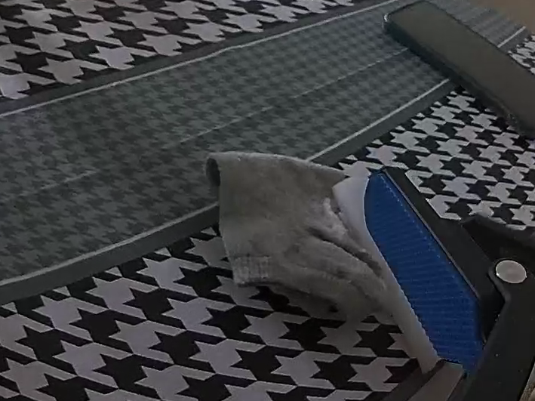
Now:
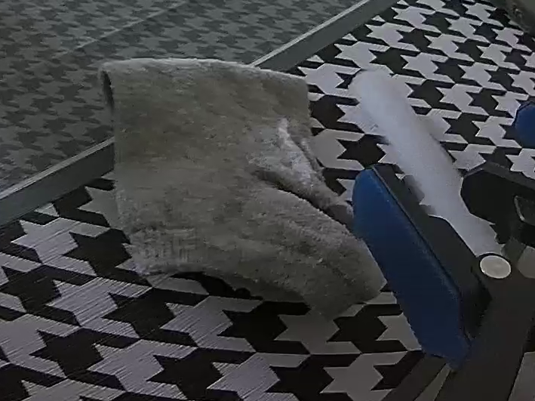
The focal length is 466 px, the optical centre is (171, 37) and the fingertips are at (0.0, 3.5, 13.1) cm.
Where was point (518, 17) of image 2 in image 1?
[515, 124]
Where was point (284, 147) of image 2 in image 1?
[327, 215]
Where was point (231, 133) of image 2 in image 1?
[292, 204]
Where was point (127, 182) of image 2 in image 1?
[228, 230]
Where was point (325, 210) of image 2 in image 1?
[353, 254]
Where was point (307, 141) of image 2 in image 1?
[342, 213]
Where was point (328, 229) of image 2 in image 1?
[355, 264]
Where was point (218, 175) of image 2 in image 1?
[284, 229]
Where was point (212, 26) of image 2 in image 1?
[277, 131]
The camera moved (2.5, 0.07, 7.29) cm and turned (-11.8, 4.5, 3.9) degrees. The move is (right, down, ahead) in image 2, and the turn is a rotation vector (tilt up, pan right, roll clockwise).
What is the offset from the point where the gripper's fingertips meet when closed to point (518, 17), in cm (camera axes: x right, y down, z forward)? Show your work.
Same point in image 1: (515, 124)
Lens distortion: too large to triangulate
Depth by eye ≈ 21.8 cm
Right of the camera ≈ 20.3 cm
Down from the camera ≈ -1.2 cm
Offset = (right, down, depth) - fingertips = (20.3, -1.2, 21.8) - (0.0, 3.5, 13.1) = (20.3, -4.7, 8.7) cm
Would the fingertips close on that exact spot? no
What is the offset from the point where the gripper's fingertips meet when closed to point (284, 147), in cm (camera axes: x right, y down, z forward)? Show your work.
Same point in image 1: (327, 215)
Lens distortion: too large to triangulate
Depth by eye ≈ 14.2 cm
Right of the camera ≈ 3.6 cm
Down from the camera ≈ 3.5 cm
Offset = (right, down, depth) - fingertips = (3.6, 3.5, 14.2) - (0.0, 3.5, 13.1) = (3.6, 0.0, 1.1) cm
Would the fingertips close on that exact spot? maybe
